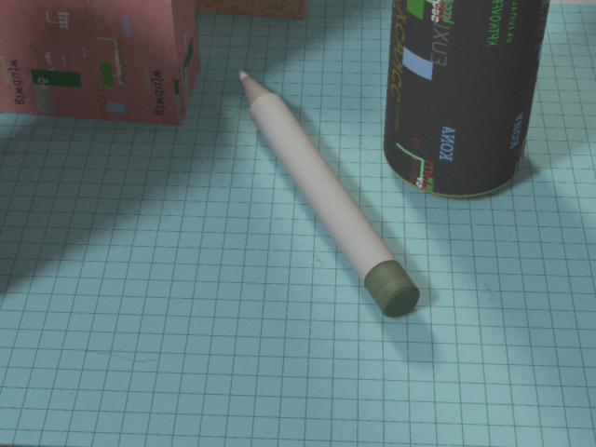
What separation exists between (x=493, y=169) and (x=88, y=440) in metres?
0.172

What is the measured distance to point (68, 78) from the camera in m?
0.460

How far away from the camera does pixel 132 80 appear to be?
1.500 feet

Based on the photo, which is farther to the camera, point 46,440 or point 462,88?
point 462,88

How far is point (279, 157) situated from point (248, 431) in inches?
4.72

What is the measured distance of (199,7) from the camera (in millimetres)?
526

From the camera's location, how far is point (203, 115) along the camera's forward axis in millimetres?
475

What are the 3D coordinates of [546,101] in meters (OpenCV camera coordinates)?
(0.100, -0.049, 0.482)

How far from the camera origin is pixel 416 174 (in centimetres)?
43.4

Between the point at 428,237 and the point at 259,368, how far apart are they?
0.275ft

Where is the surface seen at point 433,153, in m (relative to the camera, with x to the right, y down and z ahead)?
(0.048, -0.025, 0.423)

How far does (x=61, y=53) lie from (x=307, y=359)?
0.517ft

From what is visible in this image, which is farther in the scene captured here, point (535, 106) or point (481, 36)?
point (535, 106)

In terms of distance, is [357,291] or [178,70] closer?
[357,291]

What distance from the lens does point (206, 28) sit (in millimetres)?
519

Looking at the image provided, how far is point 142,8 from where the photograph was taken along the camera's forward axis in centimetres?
43.3

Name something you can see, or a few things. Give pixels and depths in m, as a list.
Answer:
- marker (331, 202): 0.419 m

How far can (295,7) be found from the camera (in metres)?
0.518
